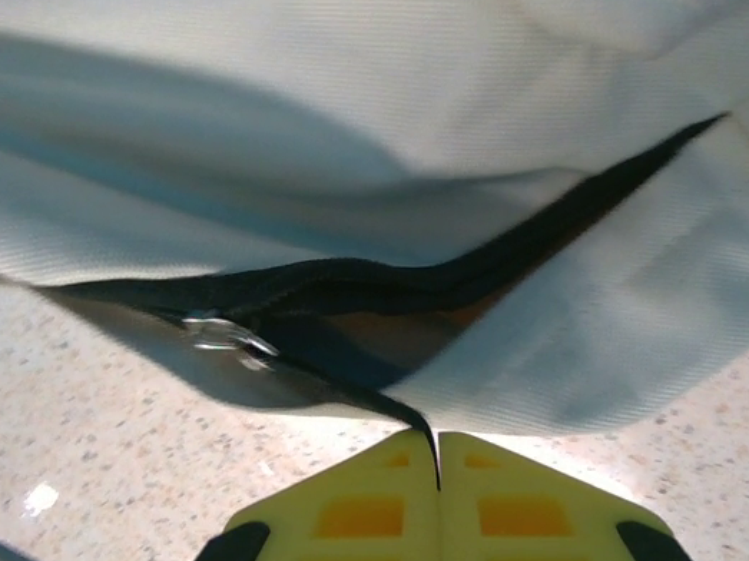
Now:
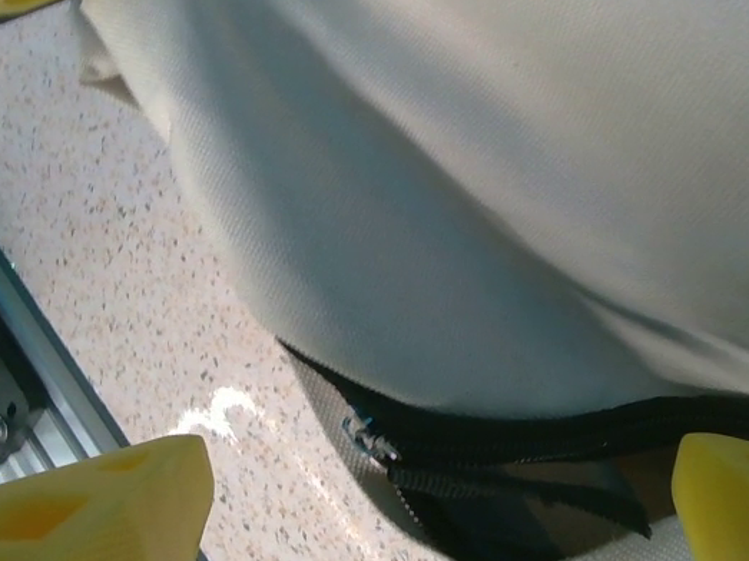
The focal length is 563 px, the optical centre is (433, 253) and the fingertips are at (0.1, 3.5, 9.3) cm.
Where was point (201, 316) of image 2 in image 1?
[61, 405]
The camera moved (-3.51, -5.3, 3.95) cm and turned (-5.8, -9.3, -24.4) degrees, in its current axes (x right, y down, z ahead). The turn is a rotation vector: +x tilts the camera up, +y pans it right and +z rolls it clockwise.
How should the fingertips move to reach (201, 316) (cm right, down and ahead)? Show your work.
In image 1: (61, 405)
Lens distortion: small
Corrected for the turn = (61, 405) rotated by (5.8, 9.3, 24.4) degrees = (166, 204)
Disparity in y = 204 - 316 = -112 px
Pixels from centre = 204 - 253 = -49 px
Depth = (focal length * move down - pixels from centre * move ahead) / disparity = (563 * (-5.3) - (-49) * 3.95) / (-112) = (-2983.9 - (-193.55)) / (-112) = -2790.35 / (-112) = 24.9 cm
Right of the camera = (x - centre x) * depth / focal length = (201 - 433) * 24.9 / 563 = -10.3 cm
Down from the camera = (y - centre y) * depth / focal length = (316 - 253) * 24.9 / 563 = 2.8 cm
From the fingertips = (right, down, depth) - fingertips = (-10.3, 2.8, 24.9) - (0.1, 3.5, 9.3) = (-10.4, -0.7, 15.6) cm
Between the fingers? no
